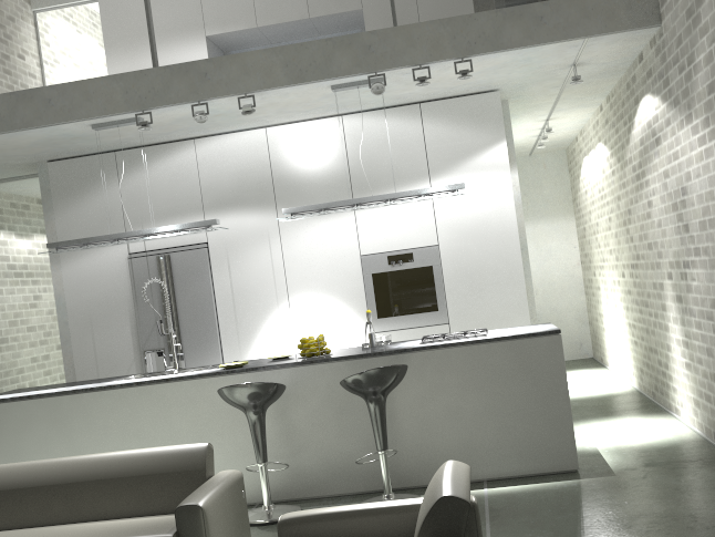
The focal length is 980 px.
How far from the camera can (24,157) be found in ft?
29.0

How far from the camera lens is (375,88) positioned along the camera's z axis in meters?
7.26

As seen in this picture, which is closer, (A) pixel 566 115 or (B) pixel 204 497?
(B) pixel 204 497

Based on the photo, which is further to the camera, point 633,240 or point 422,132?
point 633,240

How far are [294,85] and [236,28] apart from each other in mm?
4071

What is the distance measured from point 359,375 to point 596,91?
4661 mm

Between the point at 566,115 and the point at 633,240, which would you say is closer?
the point at 633,240

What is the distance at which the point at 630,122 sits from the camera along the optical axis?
28.7ft

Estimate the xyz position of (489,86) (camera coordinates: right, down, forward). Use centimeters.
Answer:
(113, -156, 850)

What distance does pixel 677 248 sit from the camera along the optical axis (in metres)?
7.44

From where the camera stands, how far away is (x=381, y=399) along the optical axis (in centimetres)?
632

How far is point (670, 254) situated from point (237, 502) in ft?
13.9

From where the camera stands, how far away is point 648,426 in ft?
26.4

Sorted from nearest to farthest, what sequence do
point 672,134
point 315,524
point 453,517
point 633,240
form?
point 453,517 < point 315,524 < point 672,134 < point 633,240

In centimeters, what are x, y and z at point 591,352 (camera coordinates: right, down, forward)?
(335, 121, 1411)

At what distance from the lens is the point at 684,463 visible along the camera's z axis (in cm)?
654

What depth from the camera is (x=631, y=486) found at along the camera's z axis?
6.08 meters

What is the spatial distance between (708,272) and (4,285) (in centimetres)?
674

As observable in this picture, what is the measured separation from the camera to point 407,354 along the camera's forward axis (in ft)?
22.4

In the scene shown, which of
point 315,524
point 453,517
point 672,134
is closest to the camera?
point 453,517

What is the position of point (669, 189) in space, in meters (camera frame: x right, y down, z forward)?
(2.35, -0.59, 7.48)

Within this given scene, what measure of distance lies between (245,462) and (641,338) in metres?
4.55

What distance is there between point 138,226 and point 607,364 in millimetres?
6568
